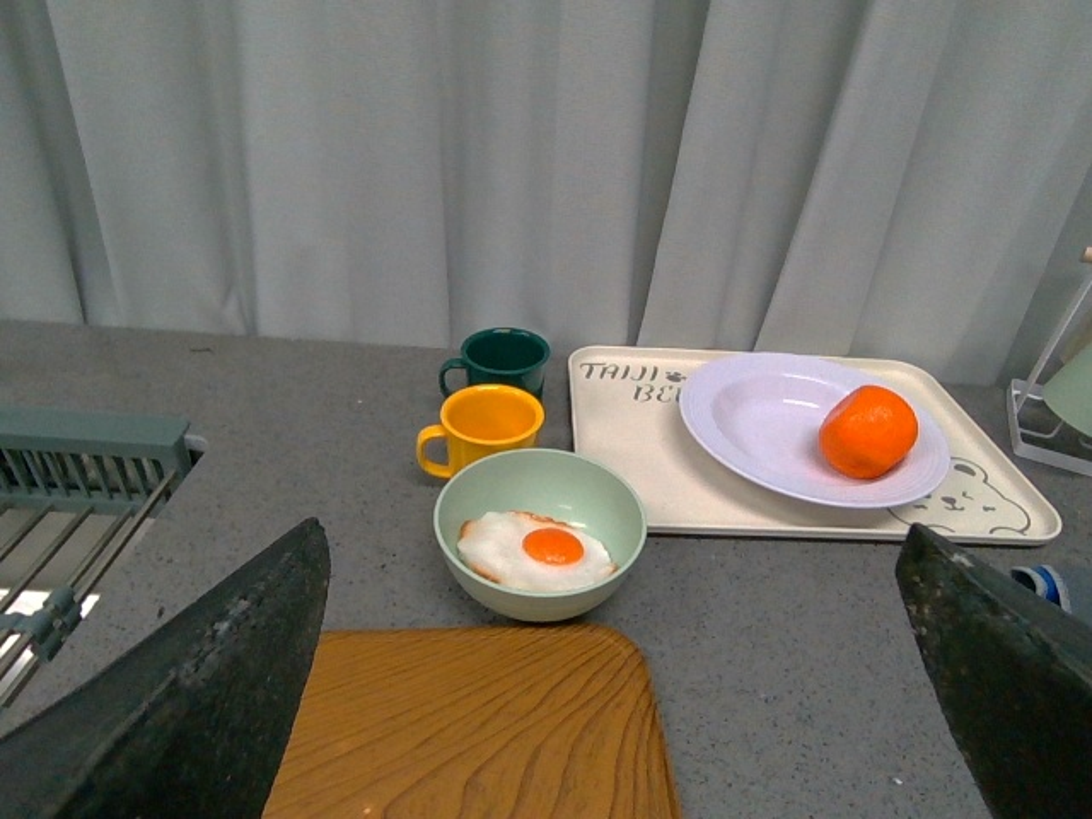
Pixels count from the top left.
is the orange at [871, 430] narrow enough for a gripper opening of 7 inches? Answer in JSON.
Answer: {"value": true}
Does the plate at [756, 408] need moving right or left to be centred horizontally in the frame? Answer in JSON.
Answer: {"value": "left"}
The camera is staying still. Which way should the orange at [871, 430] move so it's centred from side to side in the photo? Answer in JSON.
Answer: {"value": "left"}
